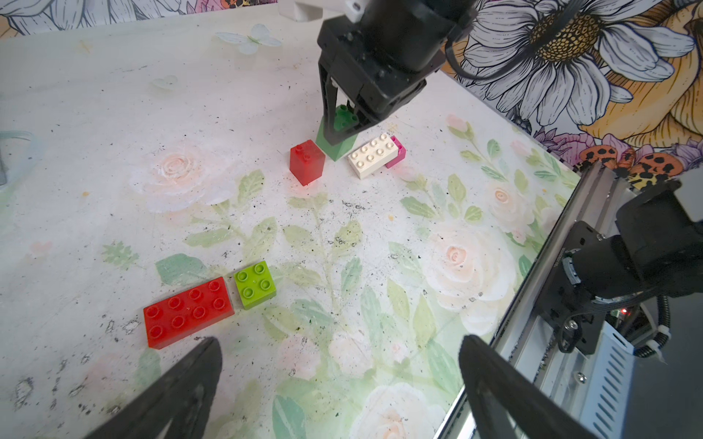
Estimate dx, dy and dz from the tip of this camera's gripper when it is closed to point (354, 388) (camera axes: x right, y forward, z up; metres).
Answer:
(0.009, 0.126, -0.098)

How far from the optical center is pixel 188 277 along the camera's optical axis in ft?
0.789

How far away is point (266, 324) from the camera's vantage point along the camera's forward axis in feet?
0.765

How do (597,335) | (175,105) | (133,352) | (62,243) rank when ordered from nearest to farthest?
(133,352), (62,243), (597,335), (175,105)

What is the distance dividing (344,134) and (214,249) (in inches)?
6.85

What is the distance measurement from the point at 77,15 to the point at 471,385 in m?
0.672

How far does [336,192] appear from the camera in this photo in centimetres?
32.7

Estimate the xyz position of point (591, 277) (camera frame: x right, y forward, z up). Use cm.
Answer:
(30.2, 30.0, -7.5)

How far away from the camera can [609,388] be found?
0.873 feet

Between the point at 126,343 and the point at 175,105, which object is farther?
the point at 175,105

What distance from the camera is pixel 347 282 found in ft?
0.882

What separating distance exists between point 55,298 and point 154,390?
0.796 ft

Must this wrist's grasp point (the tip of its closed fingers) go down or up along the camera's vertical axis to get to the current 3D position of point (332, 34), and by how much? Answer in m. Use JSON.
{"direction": "up", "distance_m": 0.160}

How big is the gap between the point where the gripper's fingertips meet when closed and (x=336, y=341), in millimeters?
157

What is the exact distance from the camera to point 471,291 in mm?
294

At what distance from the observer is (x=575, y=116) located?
498 mm

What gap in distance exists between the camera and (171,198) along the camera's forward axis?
27.7cm

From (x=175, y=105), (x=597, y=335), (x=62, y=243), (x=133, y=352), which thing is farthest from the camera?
(x=175, y=105)

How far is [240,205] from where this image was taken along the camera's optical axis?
0.290 meters

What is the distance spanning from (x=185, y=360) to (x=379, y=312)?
208 millimetres

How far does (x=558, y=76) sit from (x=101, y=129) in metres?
0.767

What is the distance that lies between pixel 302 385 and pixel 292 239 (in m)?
0.132

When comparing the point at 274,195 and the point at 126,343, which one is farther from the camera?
the point at 274,195

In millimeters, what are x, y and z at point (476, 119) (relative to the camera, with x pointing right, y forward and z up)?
(262, 488, 172)

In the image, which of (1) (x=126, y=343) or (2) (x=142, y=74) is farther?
(2) (x=142, y=74)

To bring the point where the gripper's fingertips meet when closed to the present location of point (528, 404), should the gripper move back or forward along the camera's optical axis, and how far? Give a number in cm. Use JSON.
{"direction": "back", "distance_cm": 3.1}

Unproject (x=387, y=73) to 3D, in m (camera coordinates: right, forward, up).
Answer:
(0.030, 0.169, 0.089)
